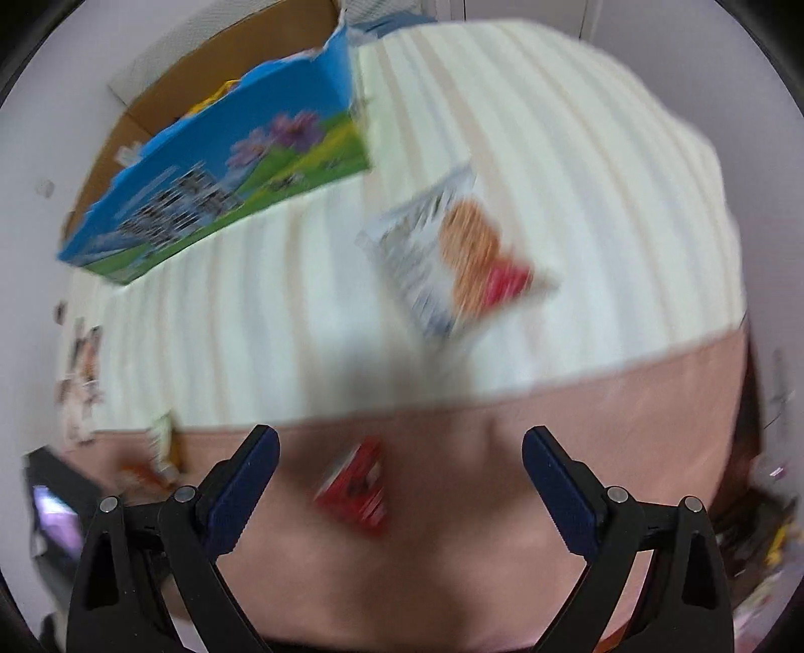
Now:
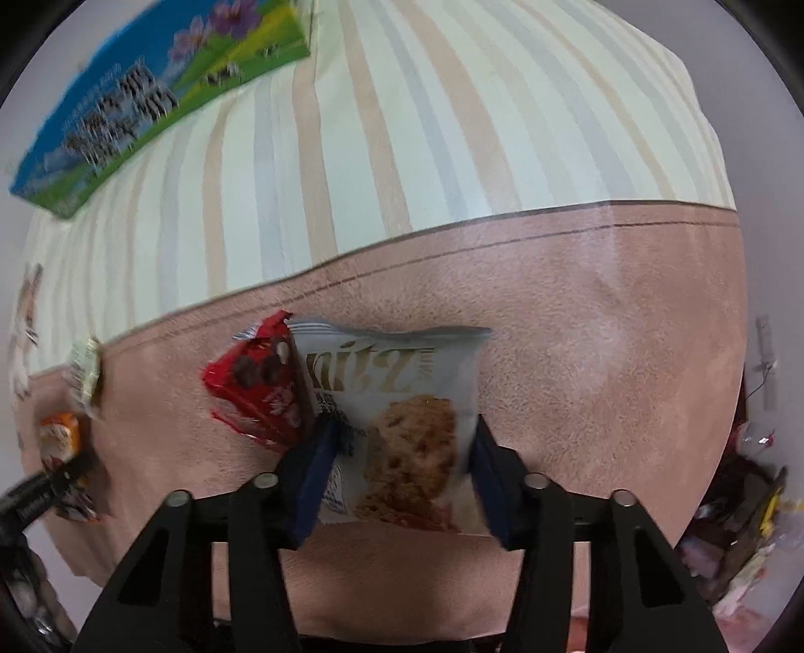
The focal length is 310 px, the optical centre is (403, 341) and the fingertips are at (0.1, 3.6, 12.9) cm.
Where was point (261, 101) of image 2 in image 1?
[332, 222]
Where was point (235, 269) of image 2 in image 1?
[330, 399]
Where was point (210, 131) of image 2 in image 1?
[284, 243]
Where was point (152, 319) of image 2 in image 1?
[247, 423]
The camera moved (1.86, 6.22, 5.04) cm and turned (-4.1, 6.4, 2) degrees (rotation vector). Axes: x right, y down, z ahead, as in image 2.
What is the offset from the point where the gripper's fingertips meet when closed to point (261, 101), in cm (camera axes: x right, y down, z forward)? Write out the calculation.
In image 1: (332, 222)
Lens distortion: too large to triangulate
Depth by eye ≈ 14.3 cm
Right of the camera ≈ -9.5 cm
Down from the camera ≈ -16.1 cm
Offset = (right, down, depth) − fingertips = (-9.5, -16.1, 14.3) − (0.1, 3.6, 12.9) = (-9.6, -19.7, 1.4) cm
Between the fingers? no
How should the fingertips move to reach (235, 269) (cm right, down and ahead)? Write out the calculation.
In image 1: (330, 399)
Lens distortion: too large to triangulate
Depth by eye ≈ 13.5 cm
Right of the camera ≈ -8.4 cm
Down from the camera ≈ -3.6 cm
Offset = (right, down, depth) − fingertips = (-8.4, -3.6, 13.5) − (0.1, 3.6, 12.9) = (-8.5, -7.2, 0.6) cm
Between the fingers? no
